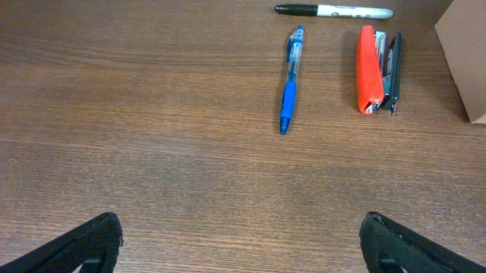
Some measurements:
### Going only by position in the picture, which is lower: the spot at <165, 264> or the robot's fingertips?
The spot at <165, 264>.

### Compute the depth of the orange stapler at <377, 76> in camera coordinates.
22.6 cm.

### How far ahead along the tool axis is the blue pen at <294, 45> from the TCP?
21.4 cm.

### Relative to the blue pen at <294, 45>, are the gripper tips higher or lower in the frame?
Lower.

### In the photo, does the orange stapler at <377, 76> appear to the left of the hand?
No.

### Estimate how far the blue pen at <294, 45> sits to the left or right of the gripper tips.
5.5 cm right.

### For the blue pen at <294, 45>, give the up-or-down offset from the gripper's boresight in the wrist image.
4.4 cm up.

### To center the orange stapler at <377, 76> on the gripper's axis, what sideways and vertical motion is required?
12.3 cm right and 2.3 cm up.

